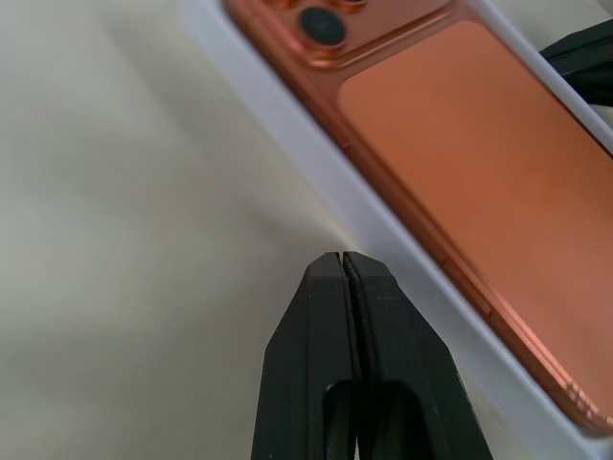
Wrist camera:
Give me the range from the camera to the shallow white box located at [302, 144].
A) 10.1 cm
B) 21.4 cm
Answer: A) 10.1 cm
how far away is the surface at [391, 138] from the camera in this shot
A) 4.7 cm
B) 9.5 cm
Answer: B) 9.5 cm
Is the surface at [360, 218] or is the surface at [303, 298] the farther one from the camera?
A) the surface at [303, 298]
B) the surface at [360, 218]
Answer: B) the surface at [360, 218]
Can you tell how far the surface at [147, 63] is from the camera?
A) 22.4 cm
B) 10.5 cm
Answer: B) 10.5 cm
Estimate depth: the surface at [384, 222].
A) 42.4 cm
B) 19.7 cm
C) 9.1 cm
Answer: C) 9.1 cm
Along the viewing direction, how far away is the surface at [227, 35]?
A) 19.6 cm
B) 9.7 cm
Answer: B) 9.7 cm
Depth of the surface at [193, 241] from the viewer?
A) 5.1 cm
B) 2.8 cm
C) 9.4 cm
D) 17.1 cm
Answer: C) 9.4 cm
